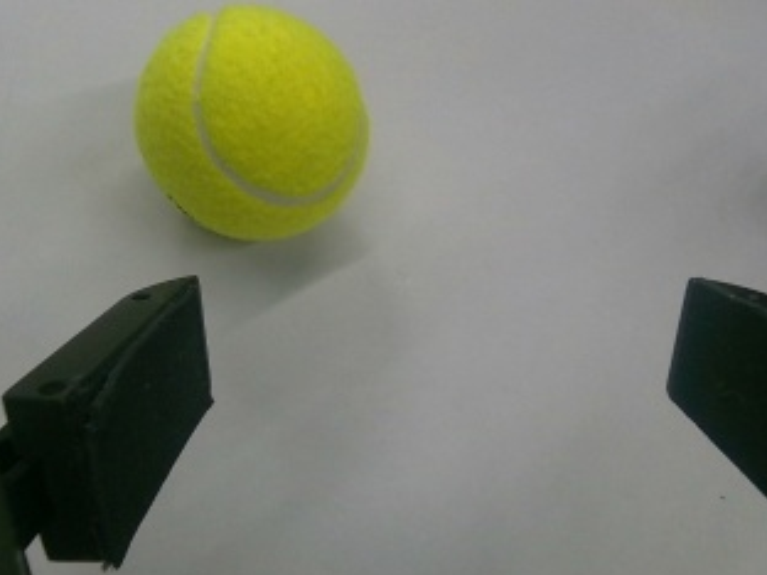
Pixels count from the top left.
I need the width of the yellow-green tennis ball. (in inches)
Somewhere near 2.4 in.
